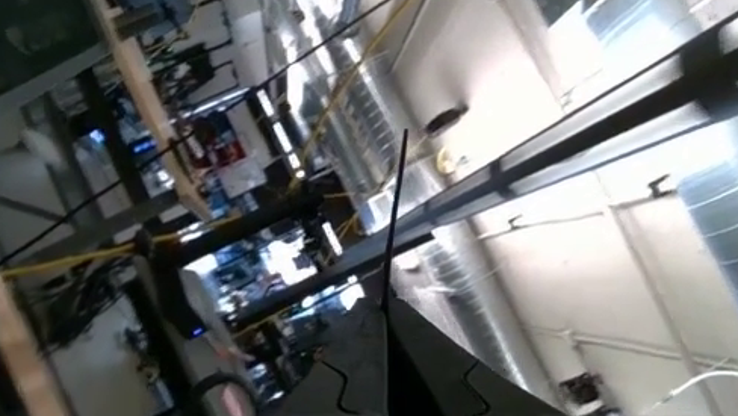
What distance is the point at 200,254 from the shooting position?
3.495ft

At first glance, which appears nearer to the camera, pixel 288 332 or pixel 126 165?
pixel 126 165

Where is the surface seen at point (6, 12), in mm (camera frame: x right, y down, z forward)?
(-1031, -556, 1352)

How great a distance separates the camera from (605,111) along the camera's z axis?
1605mm

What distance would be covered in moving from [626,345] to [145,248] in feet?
10.941

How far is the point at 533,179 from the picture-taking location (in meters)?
2.175

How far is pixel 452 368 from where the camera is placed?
0.071 m

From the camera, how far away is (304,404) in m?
0.059

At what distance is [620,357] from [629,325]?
38.1 centimetres

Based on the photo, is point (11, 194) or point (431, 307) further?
point (431, 307)

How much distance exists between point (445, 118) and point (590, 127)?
9.101 feet

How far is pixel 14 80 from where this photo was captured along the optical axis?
136.1 cm

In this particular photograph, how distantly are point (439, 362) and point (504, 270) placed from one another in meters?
4.744

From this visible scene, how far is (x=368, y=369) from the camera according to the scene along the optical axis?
0.070 meters

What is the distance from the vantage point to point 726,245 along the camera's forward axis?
179.6 centimetres

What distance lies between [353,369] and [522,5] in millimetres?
3380

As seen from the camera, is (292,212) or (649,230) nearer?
(292,212)

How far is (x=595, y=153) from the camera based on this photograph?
1.733 metres

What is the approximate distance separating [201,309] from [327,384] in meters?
1.033

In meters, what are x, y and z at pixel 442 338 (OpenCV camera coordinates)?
(0.012, 0.022, 0.082)

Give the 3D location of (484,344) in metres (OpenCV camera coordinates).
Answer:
(1.089, 1.294, 4.654)

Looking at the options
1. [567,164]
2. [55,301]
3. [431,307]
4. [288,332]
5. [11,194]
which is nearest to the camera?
[567,164]

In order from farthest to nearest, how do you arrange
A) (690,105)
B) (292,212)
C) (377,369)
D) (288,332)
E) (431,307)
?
(431,307), (288,332), (690,105), (292,212), (377,369)
